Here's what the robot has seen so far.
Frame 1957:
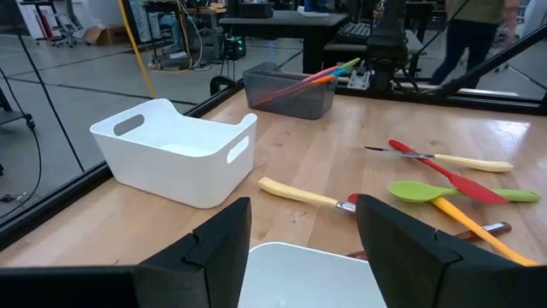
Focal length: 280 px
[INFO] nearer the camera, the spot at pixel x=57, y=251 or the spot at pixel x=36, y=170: the spot at pixel x=57, y=251
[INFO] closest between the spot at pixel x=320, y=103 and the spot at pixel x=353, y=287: the spot at pixel x=353, y=287
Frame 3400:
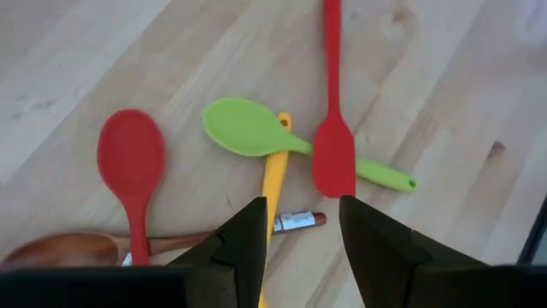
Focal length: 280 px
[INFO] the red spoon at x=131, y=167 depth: 187mm
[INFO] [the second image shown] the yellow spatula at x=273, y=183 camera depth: 213mm
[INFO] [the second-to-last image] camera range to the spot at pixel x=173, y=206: 338mm
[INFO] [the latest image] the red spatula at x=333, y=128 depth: 223mm
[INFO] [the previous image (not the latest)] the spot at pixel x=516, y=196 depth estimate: 340mm
